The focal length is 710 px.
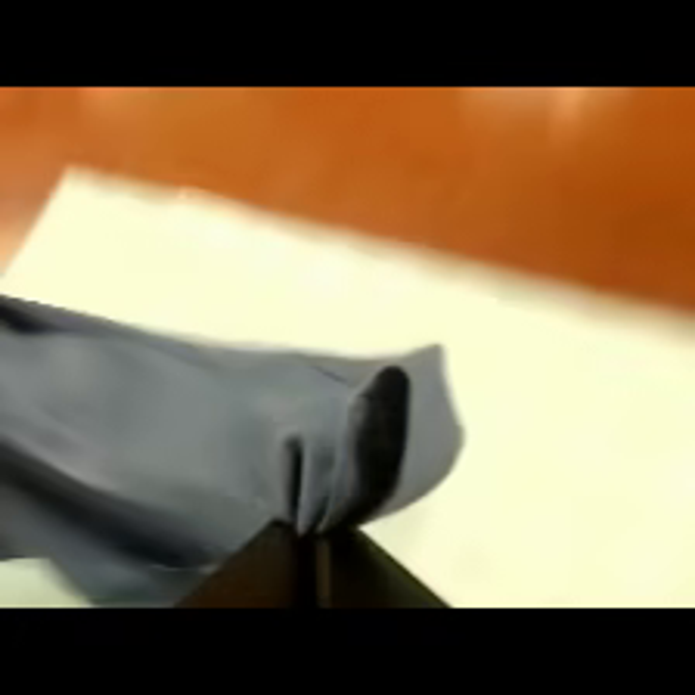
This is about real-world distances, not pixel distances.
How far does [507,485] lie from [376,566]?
0.49 m

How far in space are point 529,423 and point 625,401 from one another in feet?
0.27

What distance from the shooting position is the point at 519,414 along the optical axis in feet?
2.09

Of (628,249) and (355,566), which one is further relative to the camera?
(628,249)

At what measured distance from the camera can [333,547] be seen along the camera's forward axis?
16.4cm

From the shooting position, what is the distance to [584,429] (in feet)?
2.02

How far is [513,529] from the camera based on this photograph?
0.60 metres

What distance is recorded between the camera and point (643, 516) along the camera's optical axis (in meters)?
0.57

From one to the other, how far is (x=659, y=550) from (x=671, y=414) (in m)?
0.11

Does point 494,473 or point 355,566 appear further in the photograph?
point 494,473

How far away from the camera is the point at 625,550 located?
56.7 cm

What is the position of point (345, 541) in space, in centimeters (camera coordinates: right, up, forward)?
(1.0, -3.6, 16.6)

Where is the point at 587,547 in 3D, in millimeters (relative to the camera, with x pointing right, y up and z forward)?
(232, -131, 577)

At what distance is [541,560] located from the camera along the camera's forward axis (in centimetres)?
58.6

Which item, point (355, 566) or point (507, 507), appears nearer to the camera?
point (355, 566)

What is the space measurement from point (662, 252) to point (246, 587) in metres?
0.63

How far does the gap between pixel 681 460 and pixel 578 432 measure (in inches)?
3.16

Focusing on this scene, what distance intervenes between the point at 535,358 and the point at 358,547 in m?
0.54

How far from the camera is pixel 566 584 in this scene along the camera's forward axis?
1.880 feet

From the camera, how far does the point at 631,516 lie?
1.886 ft

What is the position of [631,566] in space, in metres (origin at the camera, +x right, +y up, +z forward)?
(0.260, -0.142, 0.563)
